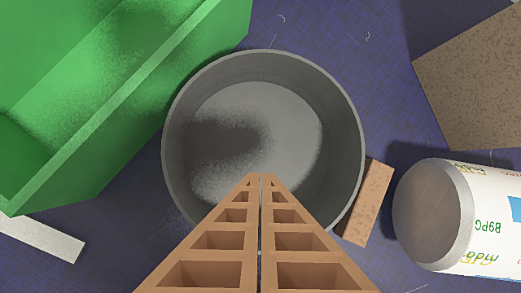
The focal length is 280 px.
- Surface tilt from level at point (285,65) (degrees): 89°
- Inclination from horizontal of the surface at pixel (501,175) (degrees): 56°
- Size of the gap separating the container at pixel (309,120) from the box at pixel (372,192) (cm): 2.2 centimetres
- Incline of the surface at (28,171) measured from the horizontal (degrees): 90°
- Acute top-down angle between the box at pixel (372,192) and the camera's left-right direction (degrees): 66°
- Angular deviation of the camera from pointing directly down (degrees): 8°
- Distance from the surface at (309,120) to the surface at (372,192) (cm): 7.1 centimetres
